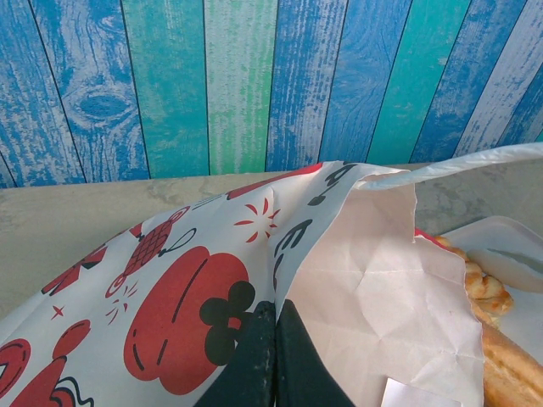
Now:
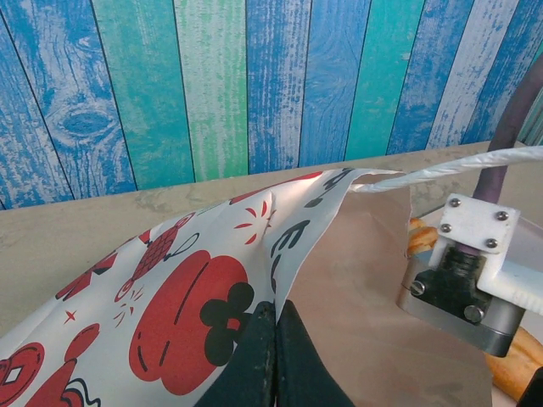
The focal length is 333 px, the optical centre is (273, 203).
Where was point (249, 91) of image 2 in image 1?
[274, 85]
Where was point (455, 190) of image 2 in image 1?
[480, 207]
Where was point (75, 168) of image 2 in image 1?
[88, 151]
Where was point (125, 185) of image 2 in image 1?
[139, 172]
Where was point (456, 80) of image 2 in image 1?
[493, 91]
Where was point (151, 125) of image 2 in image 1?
[169, 113]
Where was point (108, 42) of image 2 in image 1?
[131, 24]
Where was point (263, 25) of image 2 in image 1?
[295, 17]
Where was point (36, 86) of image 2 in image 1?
[54, 64]
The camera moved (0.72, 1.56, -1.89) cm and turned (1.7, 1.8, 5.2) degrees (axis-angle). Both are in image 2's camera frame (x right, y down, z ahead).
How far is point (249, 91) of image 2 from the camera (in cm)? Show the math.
Match in image 1: (274, 85)
Lens distortion: small
Without the rotation = (274, 85) rotated by (-1.7, -1.8, -5.2) degrees = (253, 97)
Parallax in y = 97 - 91 = 6 px, too small to triangulate
Depth: about 51.2 cm
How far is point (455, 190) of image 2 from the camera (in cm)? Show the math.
Match in image 1: (480, 207)
Lens distortion: small
Without the rotation = (480, 207) rotated by (-1.7, -1.8, -5.2) degrees = (466, 199)
Parallax in x = 466 - 455 = 11 px
Pixels from centre = 466 - 273 = 193 px
Depth = (focal length * move right - pixels from centre * move ahead) / parallax = (333 * 0.72 - 193 * (-1.89)) / 11 = (239.76 - (-364.77)) / 11 = 604.53 / 11 = 55.0 cm
